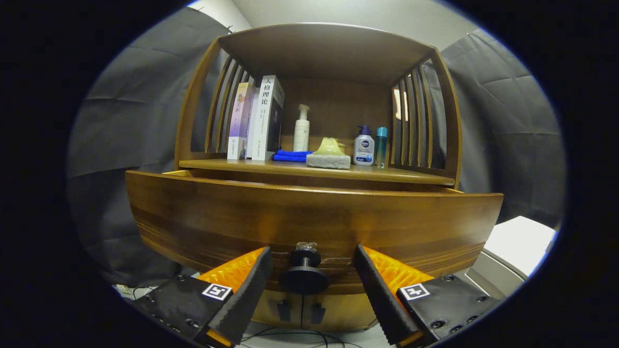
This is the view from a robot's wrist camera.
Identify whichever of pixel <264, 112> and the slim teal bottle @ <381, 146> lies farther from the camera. the slim teal bottle @ <381, 146>
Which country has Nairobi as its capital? Kenya
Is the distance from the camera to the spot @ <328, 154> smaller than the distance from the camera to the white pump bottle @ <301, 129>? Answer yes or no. yes
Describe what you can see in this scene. A wooden cabinet with an open shelf stands in front of dark grey curtains, with books, bottles and a few other small items on the shelf. Its wide drawer is slightly open, and two black and orange gripper fingers reach toward it from below.
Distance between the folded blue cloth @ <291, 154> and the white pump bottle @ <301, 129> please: around 10.5 cm
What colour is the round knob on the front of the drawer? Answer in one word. Black
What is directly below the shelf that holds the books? A wide wooden drawer
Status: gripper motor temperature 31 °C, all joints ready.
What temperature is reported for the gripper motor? The gripper motor is reported to be at 31 °C.
